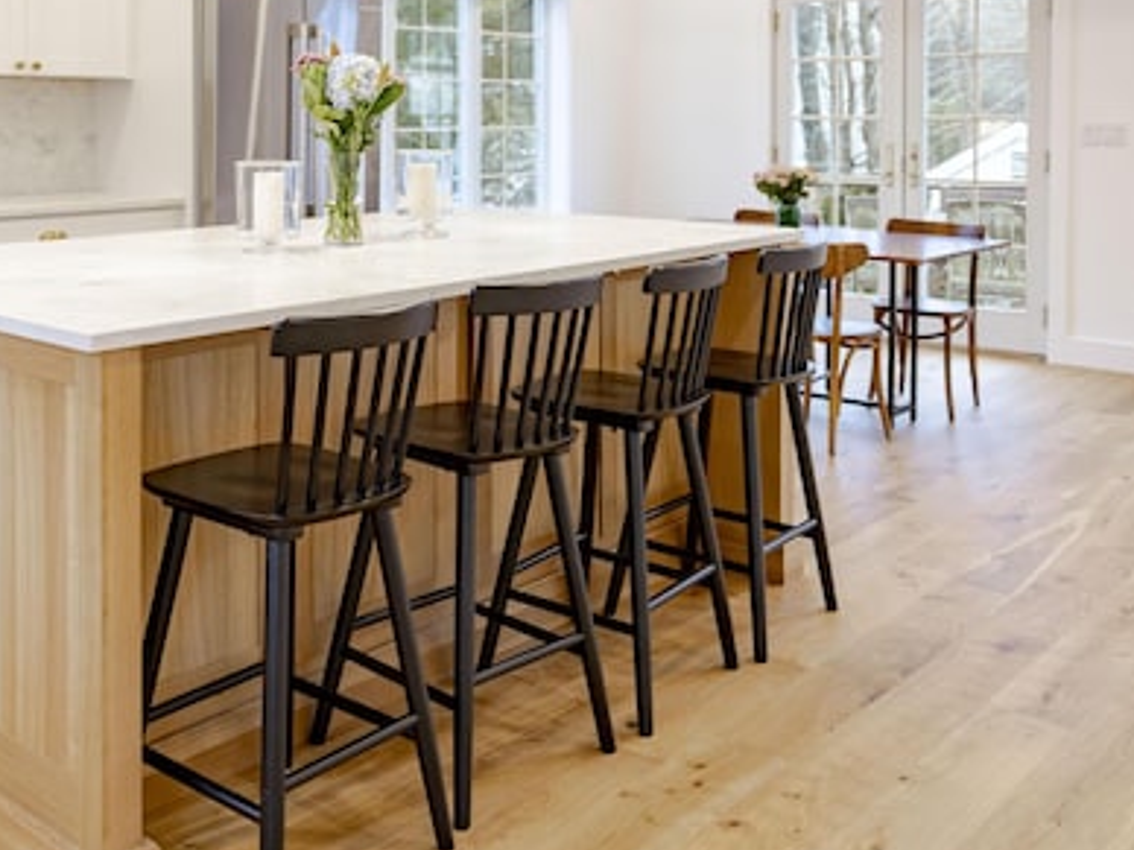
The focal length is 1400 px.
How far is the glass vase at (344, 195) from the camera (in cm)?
332.2
